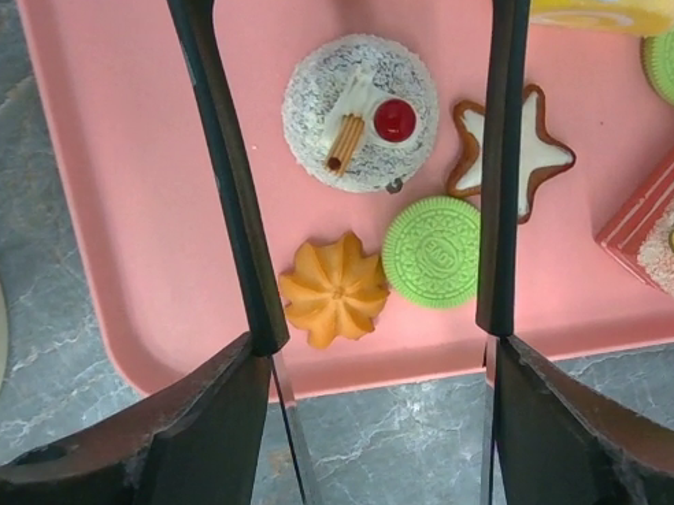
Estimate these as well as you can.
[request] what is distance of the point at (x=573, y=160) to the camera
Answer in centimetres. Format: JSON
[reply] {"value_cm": 21.7}
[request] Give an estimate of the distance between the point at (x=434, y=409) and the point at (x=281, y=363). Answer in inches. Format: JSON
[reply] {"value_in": 2.7}
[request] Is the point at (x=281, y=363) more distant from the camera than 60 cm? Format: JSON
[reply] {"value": false}
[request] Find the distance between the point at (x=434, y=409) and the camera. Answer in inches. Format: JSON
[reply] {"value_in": 9.8}
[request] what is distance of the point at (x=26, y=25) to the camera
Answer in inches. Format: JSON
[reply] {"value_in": 8.1}
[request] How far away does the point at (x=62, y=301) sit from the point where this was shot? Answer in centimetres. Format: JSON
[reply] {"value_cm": 23.9}
